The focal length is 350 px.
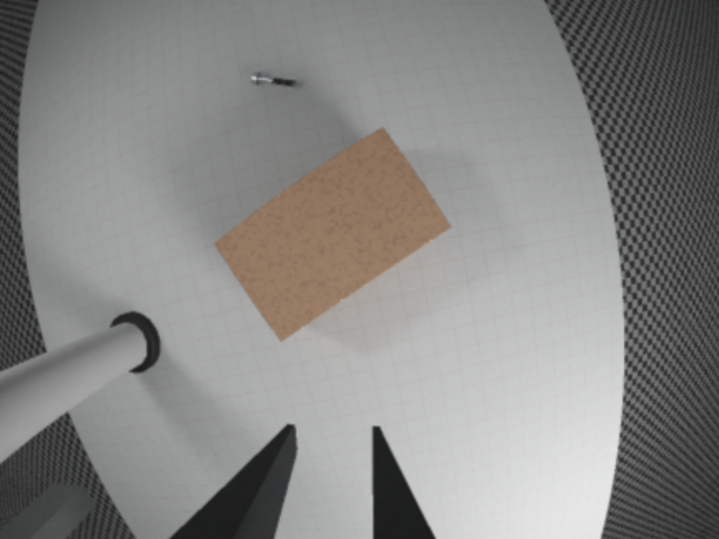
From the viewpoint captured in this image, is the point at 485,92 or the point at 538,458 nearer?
the point at 485,92

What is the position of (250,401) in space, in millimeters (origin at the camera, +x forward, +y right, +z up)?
(450, -153, -182)

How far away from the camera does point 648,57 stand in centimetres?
105.1

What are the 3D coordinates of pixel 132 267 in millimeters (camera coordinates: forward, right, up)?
(436, -328, 11)

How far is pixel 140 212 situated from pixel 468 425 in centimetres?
56.4

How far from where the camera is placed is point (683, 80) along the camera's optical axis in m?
1.06

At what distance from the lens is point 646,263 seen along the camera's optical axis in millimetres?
1105

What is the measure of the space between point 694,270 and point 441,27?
162.9cm

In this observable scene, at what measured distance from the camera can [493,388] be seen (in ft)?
1.49

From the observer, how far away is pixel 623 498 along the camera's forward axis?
1177mm

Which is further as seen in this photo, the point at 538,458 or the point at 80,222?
the point at 538,458

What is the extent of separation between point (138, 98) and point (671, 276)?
6.060 ft

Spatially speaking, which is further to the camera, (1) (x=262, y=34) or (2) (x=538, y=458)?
(2) (x=538, y=458)

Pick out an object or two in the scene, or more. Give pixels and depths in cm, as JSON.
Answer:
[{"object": "box", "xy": [332, 233], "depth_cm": 34.0}, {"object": "bolt", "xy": [273, 80], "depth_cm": 41.2}]

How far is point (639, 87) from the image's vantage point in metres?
1.06

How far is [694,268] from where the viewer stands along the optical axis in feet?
3.64

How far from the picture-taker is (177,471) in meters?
0.46

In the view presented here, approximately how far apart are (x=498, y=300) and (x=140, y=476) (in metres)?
0.66
